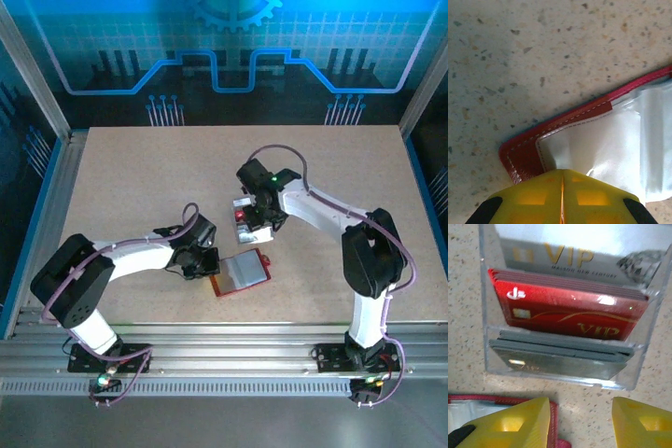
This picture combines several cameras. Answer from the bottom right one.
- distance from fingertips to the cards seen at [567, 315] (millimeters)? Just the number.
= 54
